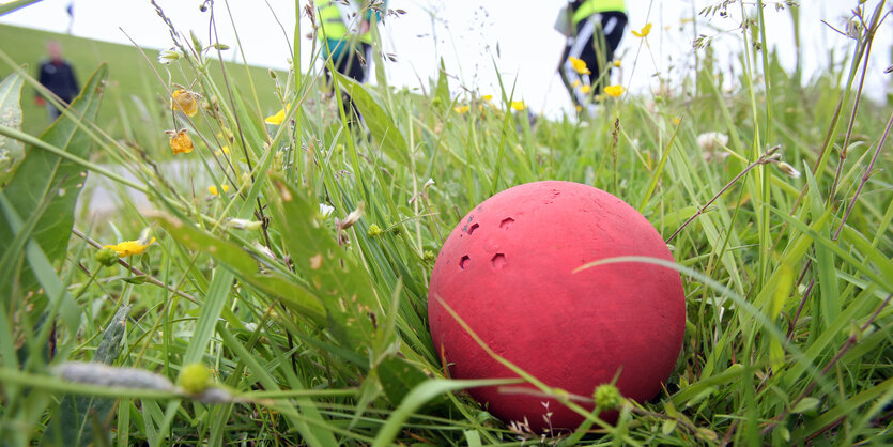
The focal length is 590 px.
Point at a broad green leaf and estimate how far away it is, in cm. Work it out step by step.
Location: (376, 121)
Opposite edges: (336, 72), (410, 165)
Span in the image = √((410 - 336)² + (165 - 72)²) = 119 px
Real span ≈ 6.8 cm
Depth = focal length · real span / span in the image = 590 · 6.8 / 119 = 33.7 cm
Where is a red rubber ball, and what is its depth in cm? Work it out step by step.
Location: (556, 301)
Opposite edges: (434, 273), (684, 326)
Span in the image = √((684 - 434)² + (326 - 273)²) = 256 px
Real span ≈ 11.2 cm
Depth = focal length · real span / span in the image = 590 · 11.2 / 256 = 25.8 cm
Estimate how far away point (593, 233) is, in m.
0.260
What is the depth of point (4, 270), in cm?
20.0
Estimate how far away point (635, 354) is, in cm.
25.1
